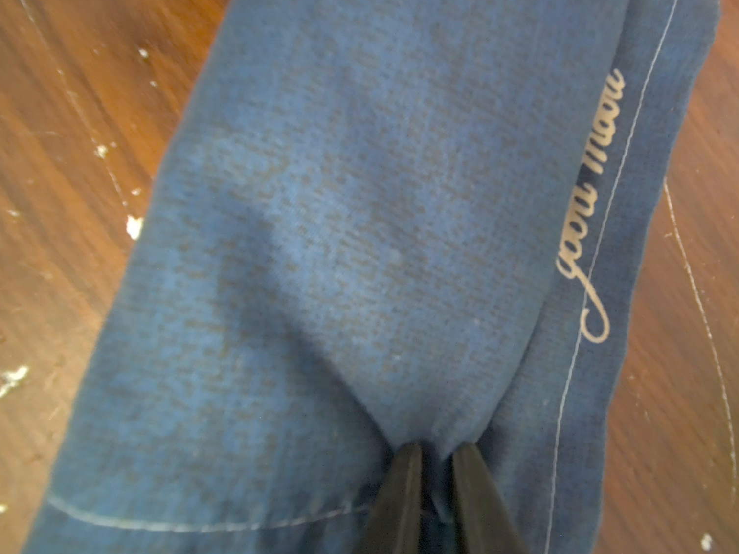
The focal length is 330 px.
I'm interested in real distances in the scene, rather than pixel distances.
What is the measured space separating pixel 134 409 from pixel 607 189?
0.154m

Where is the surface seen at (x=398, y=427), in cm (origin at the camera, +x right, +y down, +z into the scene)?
(0.8, 3.6, 8.4)

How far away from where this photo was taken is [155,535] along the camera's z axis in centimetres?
7.7

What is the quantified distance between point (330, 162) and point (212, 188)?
2.7 centimetres

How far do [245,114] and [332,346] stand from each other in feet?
0.178

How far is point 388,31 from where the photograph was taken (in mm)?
78

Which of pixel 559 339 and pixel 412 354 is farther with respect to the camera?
pixel 559 339

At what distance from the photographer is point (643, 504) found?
0.106 m

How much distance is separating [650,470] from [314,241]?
0.140m

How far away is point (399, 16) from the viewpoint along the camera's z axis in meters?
0.078

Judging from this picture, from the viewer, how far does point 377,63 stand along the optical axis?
0.079 meters

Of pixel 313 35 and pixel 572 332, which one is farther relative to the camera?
pixel 572 332

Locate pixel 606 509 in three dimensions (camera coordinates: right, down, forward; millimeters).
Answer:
(84, 77, 106)

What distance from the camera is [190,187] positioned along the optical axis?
8.0 centimetres

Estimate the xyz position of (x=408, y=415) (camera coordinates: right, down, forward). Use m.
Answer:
(0.011, 0.033, 0.084)

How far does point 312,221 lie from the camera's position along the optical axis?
0.260ft

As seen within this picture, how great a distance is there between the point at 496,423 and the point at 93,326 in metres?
0.126

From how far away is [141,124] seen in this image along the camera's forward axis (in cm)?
12.1

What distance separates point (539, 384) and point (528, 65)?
0.284 ft

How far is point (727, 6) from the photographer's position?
0.133m
